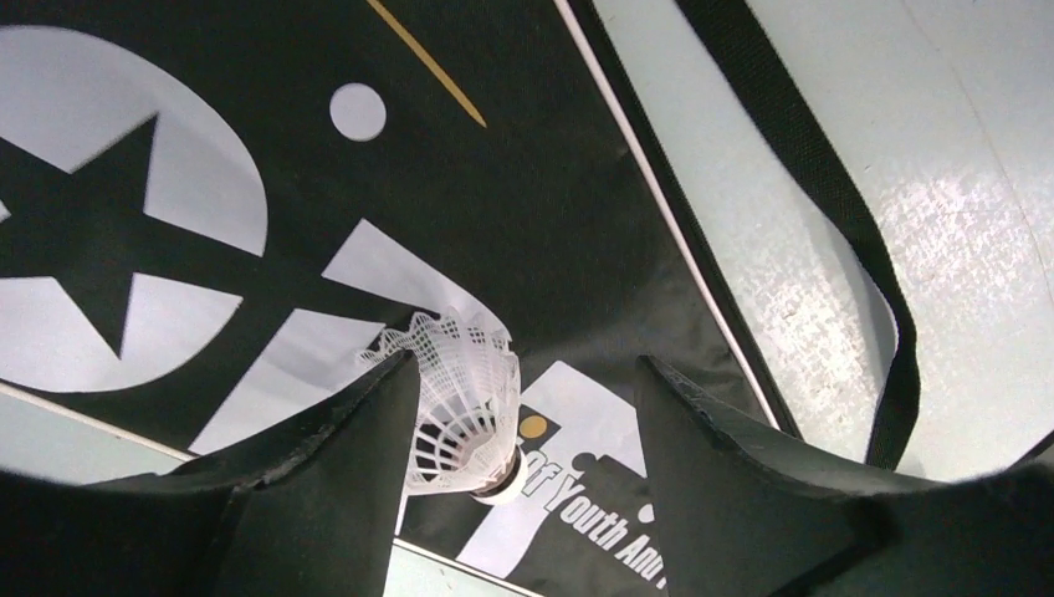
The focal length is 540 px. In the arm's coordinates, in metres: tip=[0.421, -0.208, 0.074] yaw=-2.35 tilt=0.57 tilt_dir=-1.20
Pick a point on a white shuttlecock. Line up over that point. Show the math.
White shuttlecock: at (466, 459)
Where the gripper would land: (489, 301)
Offset right in the picture ≈ -0.014 m
Offset up in the picture ≈ -0.054 m
Picture right, in the arm's axes = (cos(yaw), sin(yaw)) = (cos(-2.35), sin(-2.35)) = (-0.703, -0.711)
Picture up, in the arm's axes = (-sin(yaw), cos(yaw)) = (0.711, -0.703)
Move = offset right × picture right + offset up × picture up = -0.014 × (-0.703, -0.711) + (-0.054) × (0.711, -0.703) = (-0.029, 0.048) m
Target = tip + move = (0.421, -0.208) + (-0.029, 0.048) = (0.392, -0.160) m
Distance to move = √((-0.029)² + 0.048²) = 0.056 m
Lined up already (within 0.02 m)? 0.056 ≥ 0.02, so no
